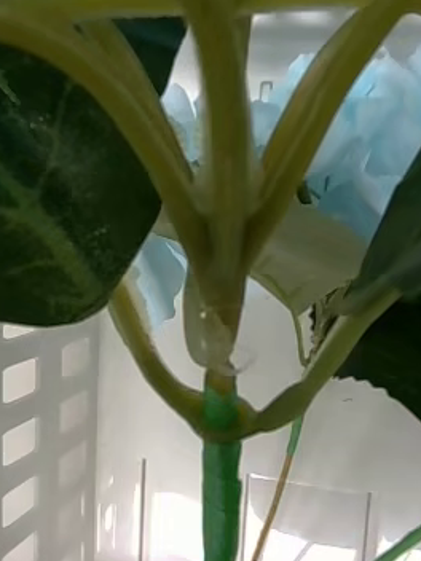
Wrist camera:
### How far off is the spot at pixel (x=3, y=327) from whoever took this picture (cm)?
23.3

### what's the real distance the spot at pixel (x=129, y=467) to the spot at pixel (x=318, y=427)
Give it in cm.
9.4

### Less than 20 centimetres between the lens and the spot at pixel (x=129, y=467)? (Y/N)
N

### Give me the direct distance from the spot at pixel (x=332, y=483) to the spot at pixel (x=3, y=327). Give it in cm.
15.8

